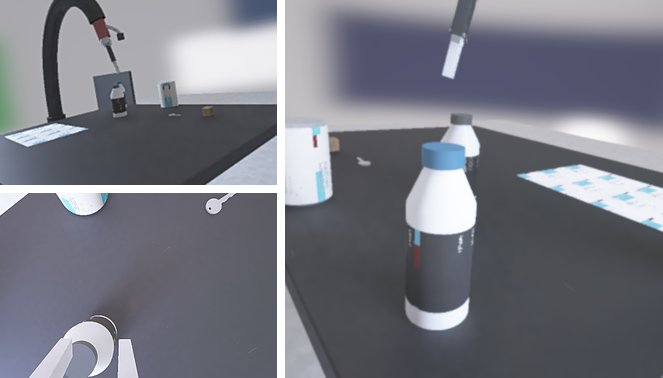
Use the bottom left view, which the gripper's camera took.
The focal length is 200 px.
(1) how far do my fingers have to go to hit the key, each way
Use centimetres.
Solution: right: 16.1cm, up: 13.0cm, forward: 20.6cm
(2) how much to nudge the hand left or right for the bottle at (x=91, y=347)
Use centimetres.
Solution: left: 1.1cm
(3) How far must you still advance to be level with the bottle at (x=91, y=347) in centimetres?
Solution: 4.9cm
